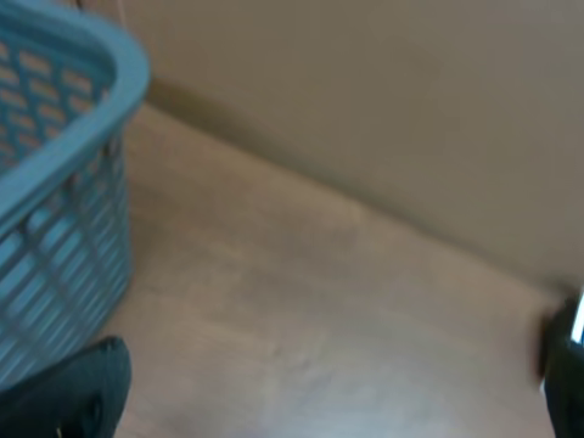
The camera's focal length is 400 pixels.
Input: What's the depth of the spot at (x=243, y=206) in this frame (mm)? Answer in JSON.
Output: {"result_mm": 557}
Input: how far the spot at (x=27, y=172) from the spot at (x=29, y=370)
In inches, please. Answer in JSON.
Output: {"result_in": 7.0}
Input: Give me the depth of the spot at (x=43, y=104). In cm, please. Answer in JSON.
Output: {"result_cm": 34.4}
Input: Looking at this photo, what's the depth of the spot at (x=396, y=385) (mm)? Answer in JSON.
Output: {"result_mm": 436}
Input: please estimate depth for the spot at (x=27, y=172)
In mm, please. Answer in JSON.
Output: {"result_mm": 201}
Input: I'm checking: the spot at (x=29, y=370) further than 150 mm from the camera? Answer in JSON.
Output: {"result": true}
